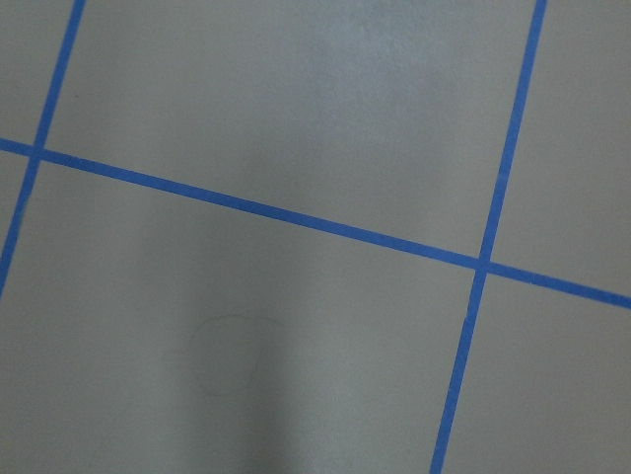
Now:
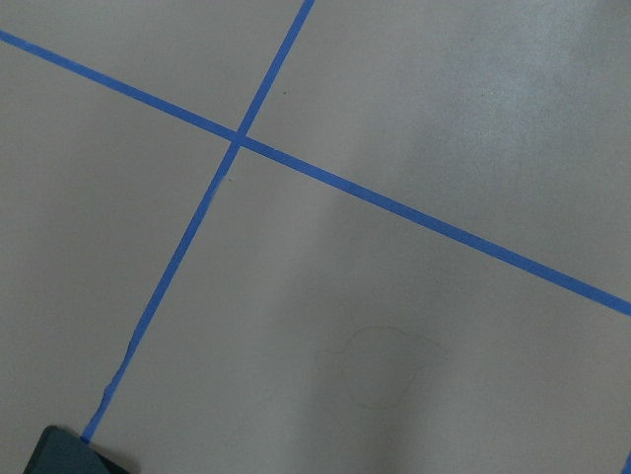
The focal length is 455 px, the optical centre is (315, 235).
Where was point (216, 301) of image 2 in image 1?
[48, 328]
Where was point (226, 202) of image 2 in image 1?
[37, 223]
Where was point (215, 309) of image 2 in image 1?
[49, 336]
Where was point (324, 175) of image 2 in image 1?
[136, 176]
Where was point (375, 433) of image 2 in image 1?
[233, 416]
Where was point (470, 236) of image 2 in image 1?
[289, 213]
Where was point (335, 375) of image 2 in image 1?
[186, 373]
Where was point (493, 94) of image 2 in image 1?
[287, 70]
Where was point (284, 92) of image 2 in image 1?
[76, 95]
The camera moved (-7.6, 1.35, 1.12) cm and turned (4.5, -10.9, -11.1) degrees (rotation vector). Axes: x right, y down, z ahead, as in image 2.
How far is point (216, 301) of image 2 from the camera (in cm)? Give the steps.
Match in image 1: (48, 328)
Lens distortion: small
Without the rotation = (48, 328) rotated by (-4.5, 10.9, 11.1) degrees = (136, 314)
Disparity in x = 136 − 216 = -80 px
Pixels from centre = 136 − 315 = -179 px
Depth = (focal length × move right − pixels from centre × move ahead) / disparity = (455 × (-7.6) − (-179) × 1.12) / (-80) = (-3458 − (-200.48)) / (-80) = -3257.52 / (-80) = 40.7 cm
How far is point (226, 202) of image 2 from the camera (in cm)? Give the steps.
Match in image 1: (37, 223)
Lens distortion: small
Without the rotation = (37, 223) rotated by (-4.5, 10.9, 11.1) degrees = (148, 218)
Disparity in x = 148 − 226 = -78 px
Pixels from centre = 148 − 315 = -167 px
Depth = (focal length × move right − pixels from centre × move ahead) / disparity = (455 × (-7.6) − (-167) × 1.12) / (-78) = (-3458 − (-187.04)) / (-78) = -3270.96 / (-78) = 41.9 cm
